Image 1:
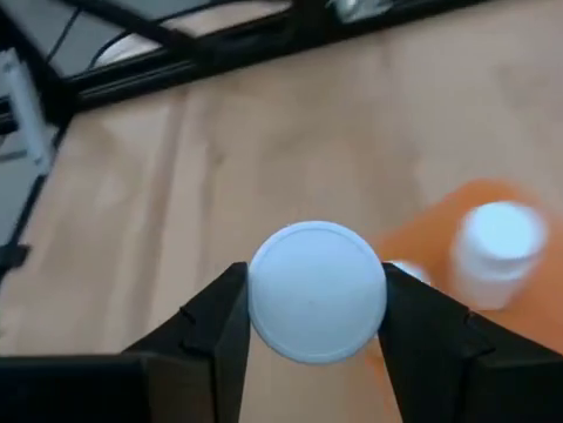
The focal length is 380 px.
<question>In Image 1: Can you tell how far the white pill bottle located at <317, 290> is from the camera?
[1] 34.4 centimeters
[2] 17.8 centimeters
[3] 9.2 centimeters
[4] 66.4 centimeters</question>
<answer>[3] 9.2 centimeters</answer>
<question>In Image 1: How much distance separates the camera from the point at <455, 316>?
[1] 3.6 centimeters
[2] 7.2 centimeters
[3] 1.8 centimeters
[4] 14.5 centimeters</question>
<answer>[2] 7.2 centimeters</answer>
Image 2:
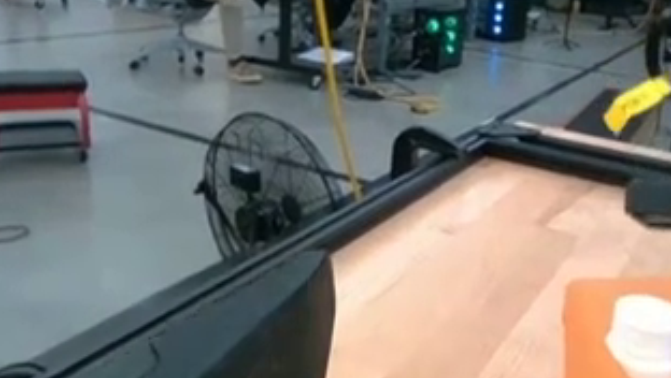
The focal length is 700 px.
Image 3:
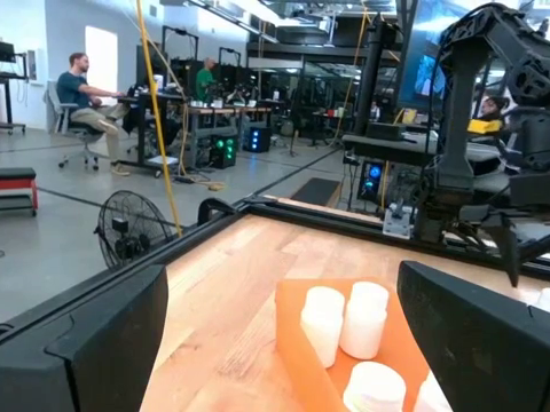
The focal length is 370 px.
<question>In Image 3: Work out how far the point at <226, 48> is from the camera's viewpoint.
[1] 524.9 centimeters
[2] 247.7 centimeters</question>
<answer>[1] 524.9 centimeters</answer>
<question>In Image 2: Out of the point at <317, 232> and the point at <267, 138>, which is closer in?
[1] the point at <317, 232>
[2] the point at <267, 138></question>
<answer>[1] the point at <317, 232></answer>
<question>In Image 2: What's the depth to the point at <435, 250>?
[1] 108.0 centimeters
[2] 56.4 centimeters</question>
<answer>[2] 56.4 centimeters</answer>
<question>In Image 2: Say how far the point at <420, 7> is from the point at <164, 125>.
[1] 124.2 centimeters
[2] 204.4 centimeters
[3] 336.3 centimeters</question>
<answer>[2] 204.4 centimeters</answer>
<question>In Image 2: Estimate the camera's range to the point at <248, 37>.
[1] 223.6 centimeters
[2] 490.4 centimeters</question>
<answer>[2] 490.4 centimeters</answer>
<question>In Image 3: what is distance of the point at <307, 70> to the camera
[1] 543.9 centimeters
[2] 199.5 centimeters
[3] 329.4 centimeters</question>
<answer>[1] 543.9 centimeters</answer>
